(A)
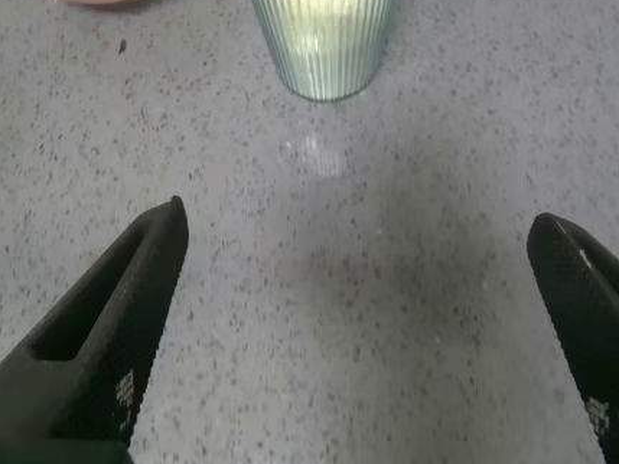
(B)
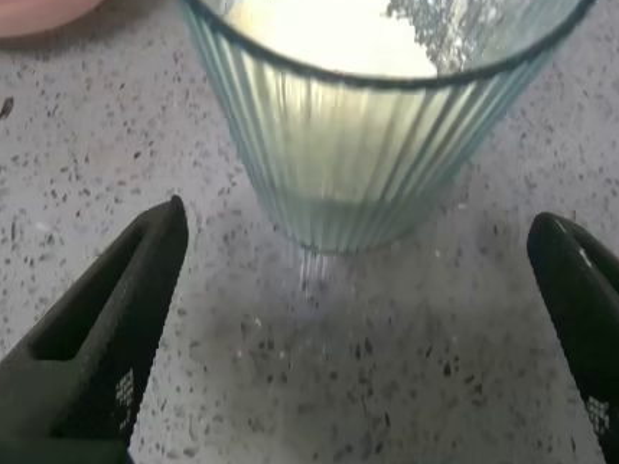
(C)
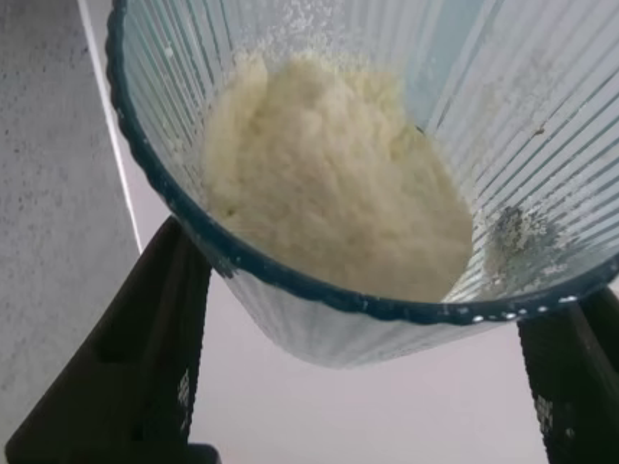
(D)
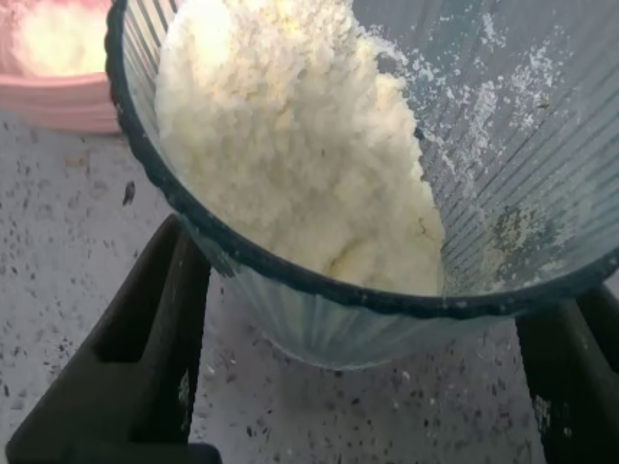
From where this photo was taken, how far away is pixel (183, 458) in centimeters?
approx. 6.1 cm
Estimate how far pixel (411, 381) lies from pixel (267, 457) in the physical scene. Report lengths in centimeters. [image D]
approx. 6.4 cm
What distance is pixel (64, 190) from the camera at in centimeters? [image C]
approx. 33.3 cm
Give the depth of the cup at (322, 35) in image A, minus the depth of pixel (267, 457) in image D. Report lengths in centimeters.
6.4 cm
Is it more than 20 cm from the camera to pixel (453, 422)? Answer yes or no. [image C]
yes
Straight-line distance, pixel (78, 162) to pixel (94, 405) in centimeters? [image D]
approx. 16.8 cm
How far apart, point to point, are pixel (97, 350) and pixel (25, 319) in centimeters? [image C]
approx. 31.2 cm
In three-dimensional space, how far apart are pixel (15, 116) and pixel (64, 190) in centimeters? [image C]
approx. 7.7 cm
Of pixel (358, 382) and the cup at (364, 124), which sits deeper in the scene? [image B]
pixel (358, 382)
